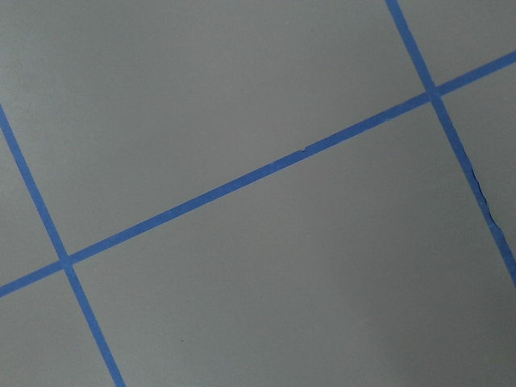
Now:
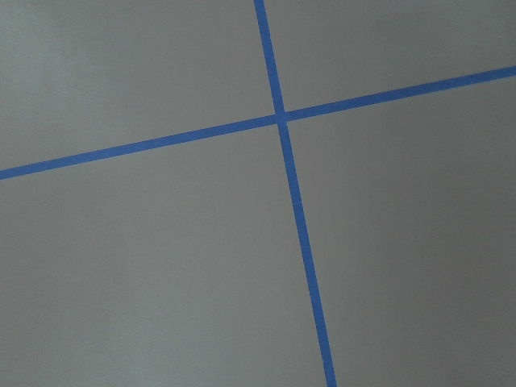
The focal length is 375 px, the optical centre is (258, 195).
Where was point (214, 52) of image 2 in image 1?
out of view
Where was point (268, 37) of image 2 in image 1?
[35, 186]
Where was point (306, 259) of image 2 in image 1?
out of view
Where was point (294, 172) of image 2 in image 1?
[91, 312]
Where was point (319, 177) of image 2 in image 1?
[116, 312]
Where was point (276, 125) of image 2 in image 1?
[62, 270]
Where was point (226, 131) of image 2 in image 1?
[17, 286]
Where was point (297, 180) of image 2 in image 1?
[95, 319]
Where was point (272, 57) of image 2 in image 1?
[43, 205]
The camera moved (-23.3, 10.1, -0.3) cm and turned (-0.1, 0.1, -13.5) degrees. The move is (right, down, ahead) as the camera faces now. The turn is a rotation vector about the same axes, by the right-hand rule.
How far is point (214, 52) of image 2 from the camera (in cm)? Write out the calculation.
In image 1: out of view, so can't triangulate
Depth by eye ~ 39.2 cm
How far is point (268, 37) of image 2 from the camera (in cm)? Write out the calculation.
In image 1: (35, 186)
Lens distortion: small
Corrected for the turn = (35, 186) rotated by (0.1, -0.1, 13.5) degrees = (42, 133)
Disparity in x = 42 - 268 = -226 px
Pixels from centre = 42 - 258 = -216 px
Depth = (focal length * move right - pixels from centre * move ahead) / disparity = (375 * (-23.3) - (-216) * (-0.3)) / (-226) = (-8737.5 - 64.8) / (-226) = -8802.3 / (-226) = 38.9 cm
